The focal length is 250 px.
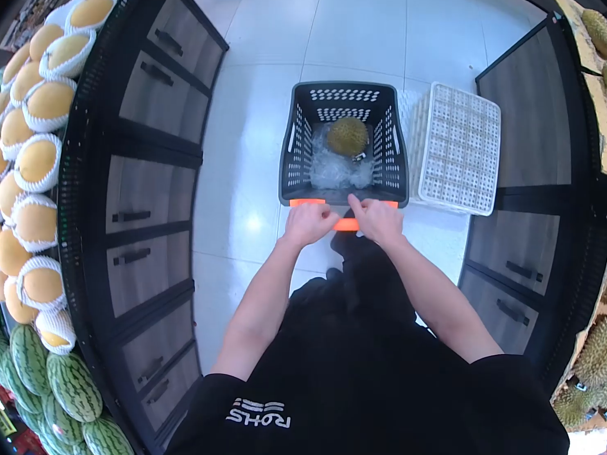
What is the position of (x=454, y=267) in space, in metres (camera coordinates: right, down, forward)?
(0.834, 0.224, 1.214)

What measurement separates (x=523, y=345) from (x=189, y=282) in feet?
5.531

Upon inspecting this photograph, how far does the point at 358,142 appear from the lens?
102.2cm

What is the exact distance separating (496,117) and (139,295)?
1.862 m

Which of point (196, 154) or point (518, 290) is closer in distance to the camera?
point (518, 290)

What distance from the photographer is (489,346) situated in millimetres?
231

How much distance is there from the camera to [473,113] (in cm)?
88.2

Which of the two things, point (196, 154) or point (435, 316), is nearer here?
point (435, 316)

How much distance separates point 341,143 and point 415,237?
63.5 centimetres

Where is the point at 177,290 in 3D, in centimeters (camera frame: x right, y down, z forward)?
(-69.7, 33.4, 122.3)

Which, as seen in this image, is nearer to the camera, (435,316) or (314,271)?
(435,316)

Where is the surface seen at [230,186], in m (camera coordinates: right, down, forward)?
(-0.415, -0.228, 1.374)

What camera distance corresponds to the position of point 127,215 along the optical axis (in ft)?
2.880

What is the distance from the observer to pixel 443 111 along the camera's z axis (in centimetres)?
90.3

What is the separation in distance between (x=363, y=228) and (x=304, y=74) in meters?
1.148

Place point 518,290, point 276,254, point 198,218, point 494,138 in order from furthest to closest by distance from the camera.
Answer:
1. point 198,218
2. point 494,138
3. point 518,290
4. point 276,254

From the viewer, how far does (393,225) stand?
1.496 ft

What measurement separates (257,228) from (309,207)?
92.9 cm

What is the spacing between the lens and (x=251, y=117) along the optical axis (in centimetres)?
131.2

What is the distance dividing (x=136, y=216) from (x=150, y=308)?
0.453m

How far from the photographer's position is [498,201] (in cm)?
90.7

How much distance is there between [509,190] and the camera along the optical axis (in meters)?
0.853

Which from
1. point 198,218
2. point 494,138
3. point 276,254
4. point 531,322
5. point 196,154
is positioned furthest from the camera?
point 198,218
